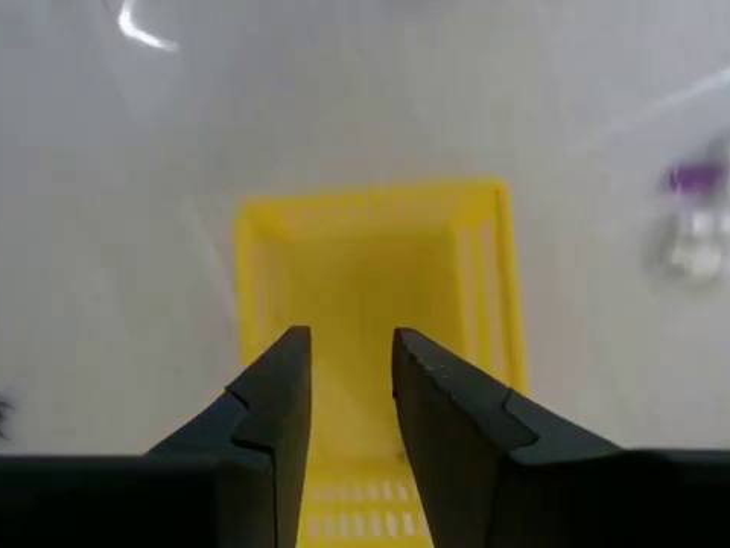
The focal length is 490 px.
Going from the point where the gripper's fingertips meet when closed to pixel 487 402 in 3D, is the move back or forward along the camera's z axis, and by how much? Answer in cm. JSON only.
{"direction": "back", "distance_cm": 3.5}

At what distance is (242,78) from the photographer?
0.260 meters

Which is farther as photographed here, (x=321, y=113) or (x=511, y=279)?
(x=321, y=113)

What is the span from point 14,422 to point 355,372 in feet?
0.614

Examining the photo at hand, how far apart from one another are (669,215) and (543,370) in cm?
10.1

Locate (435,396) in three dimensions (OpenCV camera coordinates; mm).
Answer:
(11, 20, 82)

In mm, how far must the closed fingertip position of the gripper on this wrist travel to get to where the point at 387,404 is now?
152

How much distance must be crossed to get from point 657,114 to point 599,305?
102 millimetres

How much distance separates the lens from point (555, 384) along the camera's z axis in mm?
259

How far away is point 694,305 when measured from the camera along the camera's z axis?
0.862 feet

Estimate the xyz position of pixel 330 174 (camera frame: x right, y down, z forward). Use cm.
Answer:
(-1.8, -5.2, 26.0)

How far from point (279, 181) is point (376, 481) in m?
0.160

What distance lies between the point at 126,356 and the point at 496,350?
18.7 centimetres

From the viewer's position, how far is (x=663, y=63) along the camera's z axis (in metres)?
0.266

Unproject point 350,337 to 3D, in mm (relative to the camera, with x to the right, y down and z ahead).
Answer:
(-8, 32, 255)

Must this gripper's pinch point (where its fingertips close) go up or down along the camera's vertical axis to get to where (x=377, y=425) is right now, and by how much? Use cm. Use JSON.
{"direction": "down", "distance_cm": 5.9}

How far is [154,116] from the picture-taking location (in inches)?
10.16

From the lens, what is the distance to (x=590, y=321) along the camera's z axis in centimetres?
26.1

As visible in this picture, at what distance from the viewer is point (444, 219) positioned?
0.240 meters

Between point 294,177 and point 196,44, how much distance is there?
91 mm

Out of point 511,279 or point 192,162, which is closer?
point 511,279

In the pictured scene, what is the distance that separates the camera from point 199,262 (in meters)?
0.256

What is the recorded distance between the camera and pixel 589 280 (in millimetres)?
262

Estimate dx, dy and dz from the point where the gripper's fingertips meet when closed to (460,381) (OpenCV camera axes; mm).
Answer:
(15, -1, -28)
